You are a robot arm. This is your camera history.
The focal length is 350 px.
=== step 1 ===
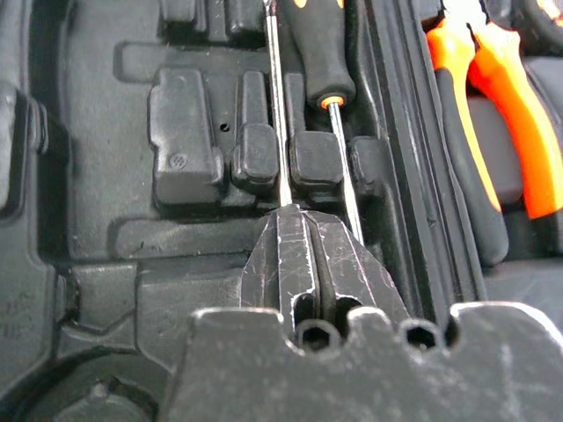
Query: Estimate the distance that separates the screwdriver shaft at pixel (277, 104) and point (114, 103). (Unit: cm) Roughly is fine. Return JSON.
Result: {"result_cm": 6}
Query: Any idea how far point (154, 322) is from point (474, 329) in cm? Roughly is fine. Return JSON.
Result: {"result_cm": 8}
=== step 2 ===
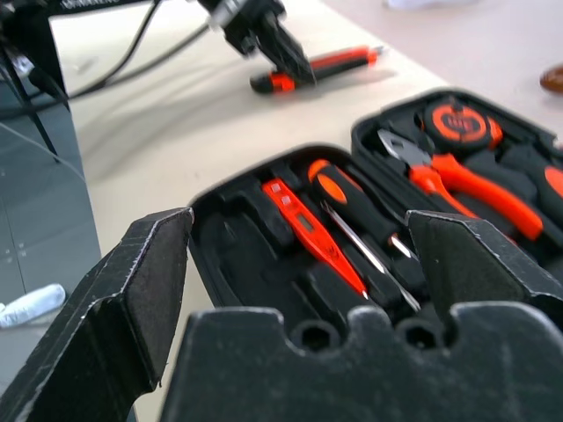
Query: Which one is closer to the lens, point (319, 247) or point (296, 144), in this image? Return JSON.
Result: {"result": "point (319, 247)"}
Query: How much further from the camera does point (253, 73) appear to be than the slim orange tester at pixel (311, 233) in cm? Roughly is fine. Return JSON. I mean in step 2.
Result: {"result_cm": 17}
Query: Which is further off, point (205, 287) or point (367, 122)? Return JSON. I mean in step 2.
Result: {"result": "point (367, 122)"}
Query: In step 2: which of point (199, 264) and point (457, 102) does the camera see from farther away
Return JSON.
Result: {"result": "point (457, 102)"}
